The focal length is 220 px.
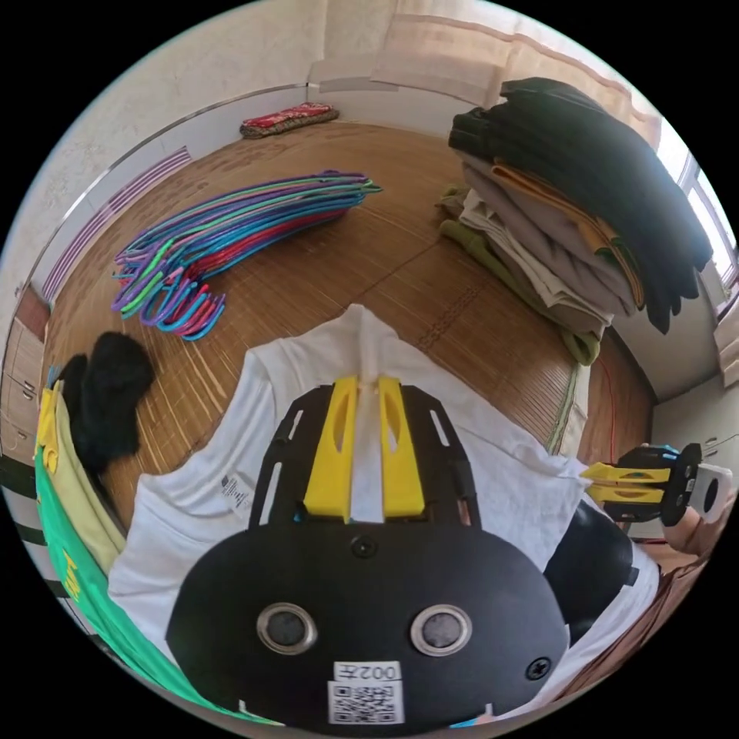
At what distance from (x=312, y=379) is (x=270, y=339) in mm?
101

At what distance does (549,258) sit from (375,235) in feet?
1.11

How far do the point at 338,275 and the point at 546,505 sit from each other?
478 mm

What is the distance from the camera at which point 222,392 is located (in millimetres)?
257

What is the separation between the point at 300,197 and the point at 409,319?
0.27 meters

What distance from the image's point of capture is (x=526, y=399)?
0.915 feet

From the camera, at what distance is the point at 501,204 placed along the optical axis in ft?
0.88

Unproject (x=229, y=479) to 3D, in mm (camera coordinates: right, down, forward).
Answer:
(-172, 124, 209)

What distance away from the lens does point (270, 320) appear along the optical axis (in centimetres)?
30.3

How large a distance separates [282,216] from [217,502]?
1.455ft

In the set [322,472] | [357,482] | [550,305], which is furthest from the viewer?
[550,305]

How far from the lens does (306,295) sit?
323 mm

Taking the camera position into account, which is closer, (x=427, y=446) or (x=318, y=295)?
(x=427, y=446)

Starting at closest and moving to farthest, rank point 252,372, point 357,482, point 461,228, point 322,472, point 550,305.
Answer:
point 322,472 → point 357,482 → point 252,372 → point 550,305 → point 461,228

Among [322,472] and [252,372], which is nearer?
[322,472]

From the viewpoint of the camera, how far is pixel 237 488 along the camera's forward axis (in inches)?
8.11

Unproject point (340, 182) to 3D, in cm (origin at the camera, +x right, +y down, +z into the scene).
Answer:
(-5.4, -31.7, 26.9)

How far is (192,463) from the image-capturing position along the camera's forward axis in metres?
0.21

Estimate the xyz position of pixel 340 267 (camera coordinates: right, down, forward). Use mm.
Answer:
(-58, -190, 351)

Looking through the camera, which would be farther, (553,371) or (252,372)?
(553,371)

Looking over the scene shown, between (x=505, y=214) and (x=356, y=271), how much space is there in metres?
0.29

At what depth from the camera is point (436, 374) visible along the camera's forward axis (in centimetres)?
26.6

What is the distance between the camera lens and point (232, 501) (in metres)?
0.20
